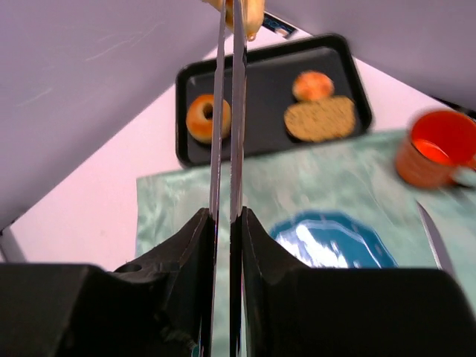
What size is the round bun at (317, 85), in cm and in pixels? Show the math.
Real span ≈ 6.8 cm
Edges: (293, 85), (333, 85)
Span in pixels = 333 - 293 = 40 px
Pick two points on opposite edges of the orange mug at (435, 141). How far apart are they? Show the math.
Real span ≈ 11.0 cm
Edges: (435, 111), (435, 187)
Span in pixels = 187 - 111 = 76 px
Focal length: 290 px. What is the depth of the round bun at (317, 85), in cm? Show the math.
Distance = focal length × real span / span in pixels = 290 × 6.8 / 40 = 49.3 cm
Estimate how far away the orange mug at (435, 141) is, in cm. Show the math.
Distance = focal length × real span / span in pixels = 290 × 11.0 / 76 = 42.0 cm
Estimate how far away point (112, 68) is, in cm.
53.6
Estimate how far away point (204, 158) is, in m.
0.524
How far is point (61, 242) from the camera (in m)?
0.515
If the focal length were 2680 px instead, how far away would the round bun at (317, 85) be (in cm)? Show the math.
Distance = focal length × real span / span in pixels = 2680 × 6.8 / 40 = 455.6 cm
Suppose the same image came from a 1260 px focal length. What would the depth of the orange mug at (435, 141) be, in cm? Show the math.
Distance = focal length × real span / span in pixels = 1260 × 11.0 / 76 = 182.4 cm
